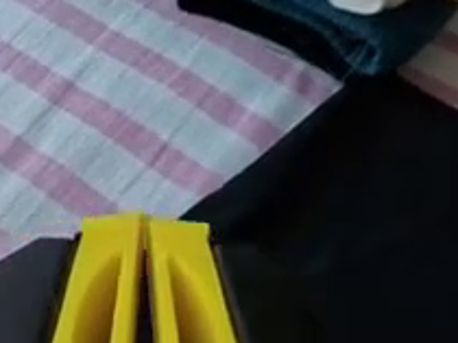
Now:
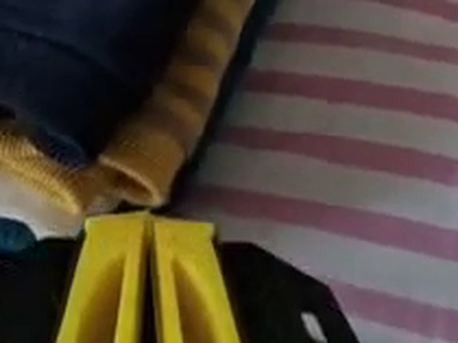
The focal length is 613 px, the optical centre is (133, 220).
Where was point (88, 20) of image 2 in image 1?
out of view
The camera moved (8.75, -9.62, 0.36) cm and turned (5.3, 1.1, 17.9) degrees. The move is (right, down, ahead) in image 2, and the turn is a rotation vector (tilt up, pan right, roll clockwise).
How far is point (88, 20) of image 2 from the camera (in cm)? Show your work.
Match in image 1: out of view, so can't triangulate
Estimated depth ≈ 17.9 cm
